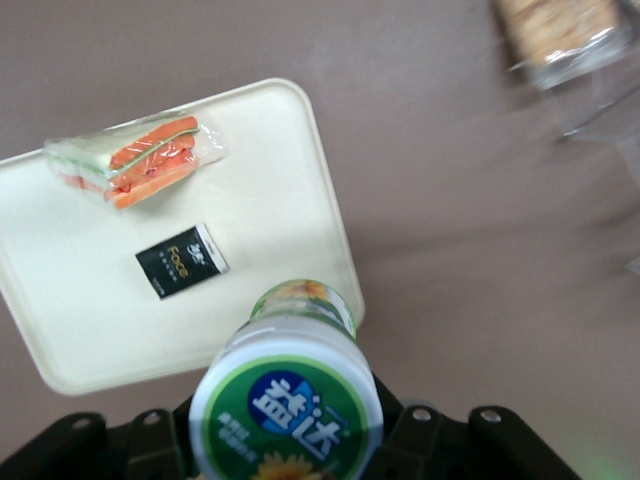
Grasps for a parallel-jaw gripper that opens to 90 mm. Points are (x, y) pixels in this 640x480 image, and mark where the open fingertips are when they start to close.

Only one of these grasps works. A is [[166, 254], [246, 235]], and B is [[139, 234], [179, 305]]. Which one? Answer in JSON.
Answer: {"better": "B", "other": "finger_hits_object"}

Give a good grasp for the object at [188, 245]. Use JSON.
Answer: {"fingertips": [[168, 226], [202, 289]]}

